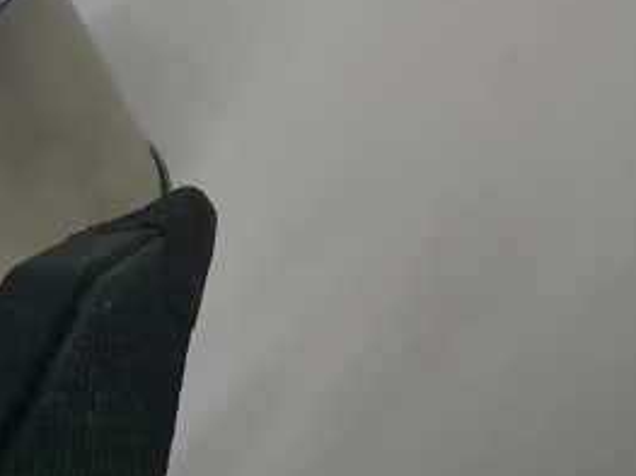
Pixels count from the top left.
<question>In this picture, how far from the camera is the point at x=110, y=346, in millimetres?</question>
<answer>roughly 78 millimetres</answer>
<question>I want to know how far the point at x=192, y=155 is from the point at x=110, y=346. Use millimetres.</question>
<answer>roughly 169 millimetres</answer>
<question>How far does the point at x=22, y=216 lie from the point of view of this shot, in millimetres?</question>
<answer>roughly 207 millimetres</answer>
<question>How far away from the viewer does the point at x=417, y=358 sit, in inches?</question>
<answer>roughly 8.0 inches</answer>
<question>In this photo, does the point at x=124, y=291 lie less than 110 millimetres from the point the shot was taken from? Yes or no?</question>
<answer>yes</answer>
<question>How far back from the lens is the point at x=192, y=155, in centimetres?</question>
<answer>roughly 24.4 centimetres</answer>
